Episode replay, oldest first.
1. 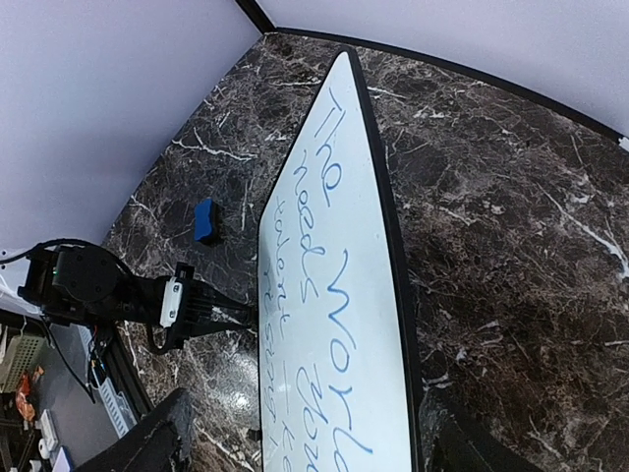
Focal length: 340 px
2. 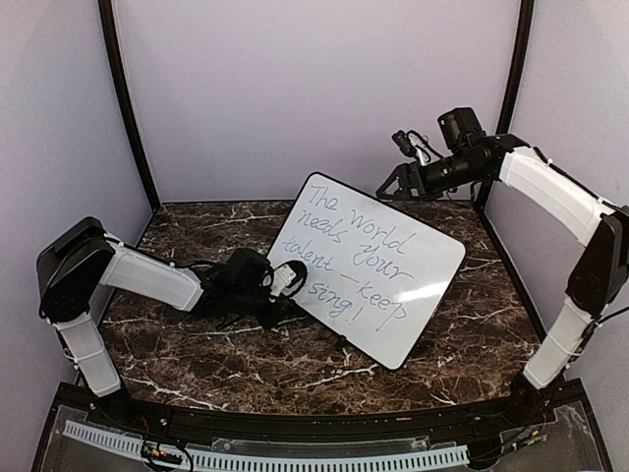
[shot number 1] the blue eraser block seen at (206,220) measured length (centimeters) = 7.7
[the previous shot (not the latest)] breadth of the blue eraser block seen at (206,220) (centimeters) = 4.4
